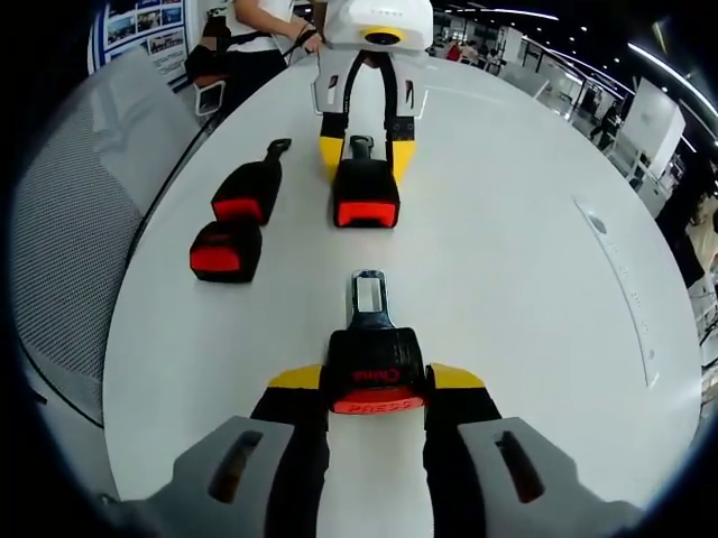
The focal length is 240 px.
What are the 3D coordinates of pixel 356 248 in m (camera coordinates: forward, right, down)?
(0.180, -0.008, -0.015)

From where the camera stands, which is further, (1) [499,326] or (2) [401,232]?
(2) [401,232]

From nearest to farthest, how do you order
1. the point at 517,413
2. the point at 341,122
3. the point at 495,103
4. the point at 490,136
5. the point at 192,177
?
the point at 517,413 → the point at 341,122 → the point at 192,177 → the point at 490,136 → the point at 495,103

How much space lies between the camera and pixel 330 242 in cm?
18.2

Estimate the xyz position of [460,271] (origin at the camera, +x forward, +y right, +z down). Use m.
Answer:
(0.174, 0.072, 0.003)

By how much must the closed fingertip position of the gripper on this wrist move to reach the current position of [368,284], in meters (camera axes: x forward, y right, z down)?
(0.027, -0.003, -0.052)

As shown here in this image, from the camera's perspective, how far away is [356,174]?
0.185 metres

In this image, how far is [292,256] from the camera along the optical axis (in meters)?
0.173

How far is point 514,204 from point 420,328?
193 millimetres

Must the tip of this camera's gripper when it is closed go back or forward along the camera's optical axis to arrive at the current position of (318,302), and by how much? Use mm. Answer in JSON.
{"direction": "forward", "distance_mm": 29}

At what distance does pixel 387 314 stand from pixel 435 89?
2.061ft

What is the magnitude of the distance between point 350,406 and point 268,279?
0.341 feet

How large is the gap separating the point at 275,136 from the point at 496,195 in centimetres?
30.1

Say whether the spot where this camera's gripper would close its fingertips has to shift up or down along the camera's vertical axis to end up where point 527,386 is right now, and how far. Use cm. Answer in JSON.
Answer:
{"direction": "down", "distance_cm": 2.1}

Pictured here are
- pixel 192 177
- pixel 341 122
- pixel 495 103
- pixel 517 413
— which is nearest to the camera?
pixel 517 413

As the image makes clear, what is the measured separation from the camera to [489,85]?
2.053 feet

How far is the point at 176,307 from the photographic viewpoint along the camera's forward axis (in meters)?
0.142

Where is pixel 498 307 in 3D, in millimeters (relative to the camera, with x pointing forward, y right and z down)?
(158, 99, 30)

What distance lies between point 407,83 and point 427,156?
116mm

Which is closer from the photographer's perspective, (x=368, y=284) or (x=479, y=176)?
(x=368, y=284)

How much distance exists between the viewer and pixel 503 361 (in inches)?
5.34

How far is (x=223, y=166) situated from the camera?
0.244 m

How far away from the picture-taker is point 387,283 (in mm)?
165

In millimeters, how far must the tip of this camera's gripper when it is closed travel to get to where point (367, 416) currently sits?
24

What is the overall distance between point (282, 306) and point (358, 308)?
52 millimetres

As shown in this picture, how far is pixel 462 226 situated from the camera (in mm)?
200

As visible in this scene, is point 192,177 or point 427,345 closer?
point 427,345
